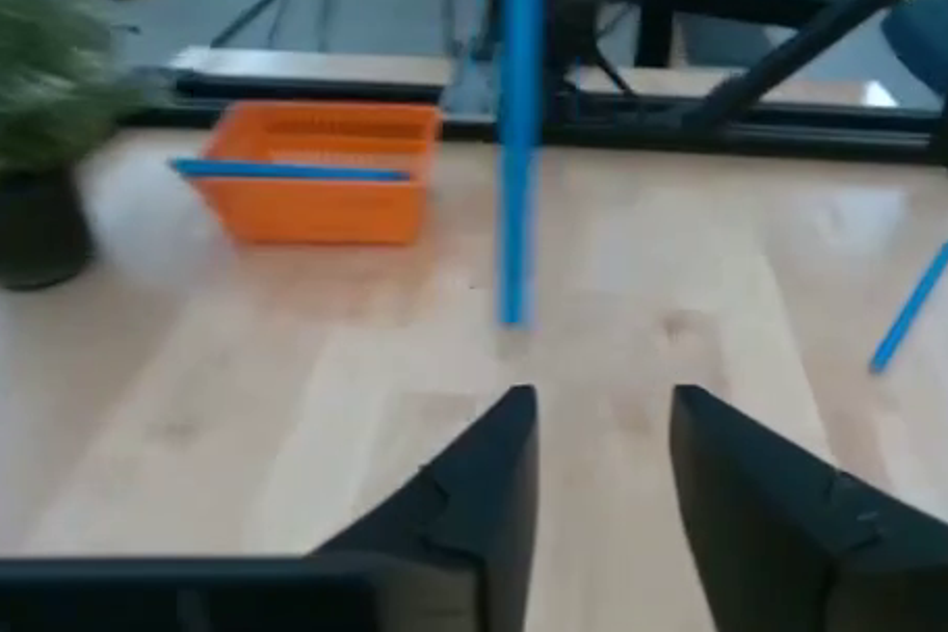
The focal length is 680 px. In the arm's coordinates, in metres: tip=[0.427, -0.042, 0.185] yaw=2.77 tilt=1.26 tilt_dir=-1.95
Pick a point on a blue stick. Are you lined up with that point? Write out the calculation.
Blue stick: pixel (913, 304)
Going straight down, the gripper lands: below the image
Offset right in the image ≈ 0.234 m
Offset up in the image ≈ 0.269 m
Image right, in the arm's axes = (cos(yaw), sin(yaw)) = (cos(2.77), sin(2.77)) = (-0.932, 0.363)
Image up, in the arm's axes = (-sin(yaw), cos(yaw)) = (-0.363, -0.932)
Move = offset right × image right + offset up × image up = 0.234 × (-0.932, 0.363) + 0.269 × (-0.363, -0.932) = (-0.316, -0.166) m
New position = tip + move = (0.427, -0.042) + (-0.316, -0.166) = (0.111, -0.208) m
Distance to move = √((-0.316)² + (-0.166)²) = 0.357 m
Lined up (within 0.02 m)? 0.357 ≥ 0.02, so no
